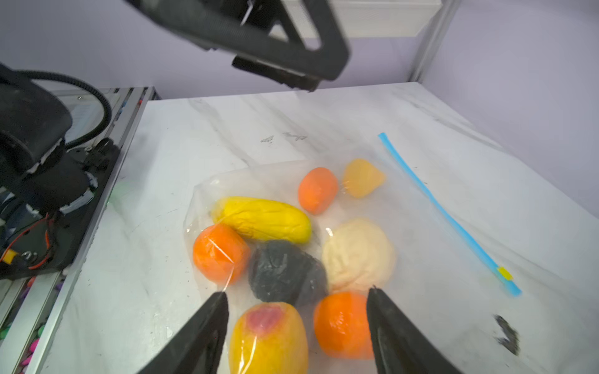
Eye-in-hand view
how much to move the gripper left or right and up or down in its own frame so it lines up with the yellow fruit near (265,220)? Left: 32mm / down: 58mm
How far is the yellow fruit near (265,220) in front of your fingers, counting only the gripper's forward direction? 134mm
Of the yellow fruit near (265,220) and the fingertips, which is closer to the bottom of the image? The fingertips
